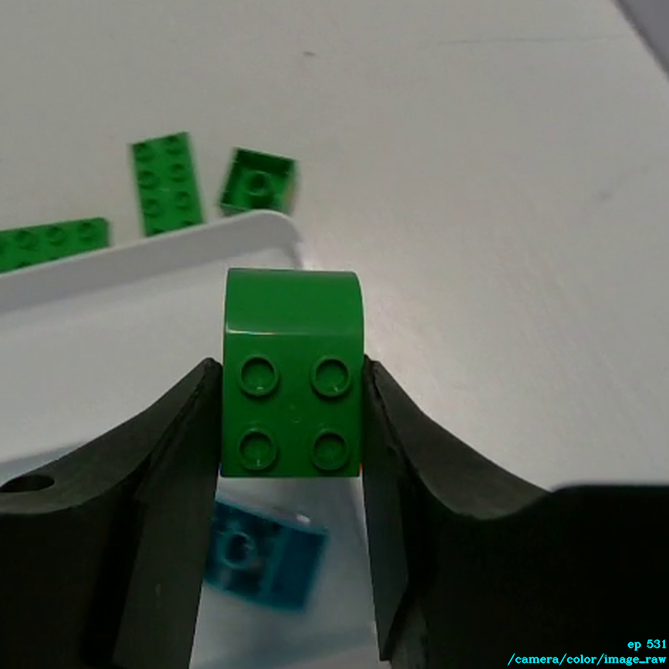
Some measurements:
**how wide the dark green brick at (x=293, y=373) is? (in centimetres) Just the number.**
3.1

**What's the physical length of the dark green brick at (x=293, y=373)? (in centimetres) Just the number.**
4.8

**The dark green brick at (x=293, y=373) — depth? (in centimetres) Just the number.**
13.4

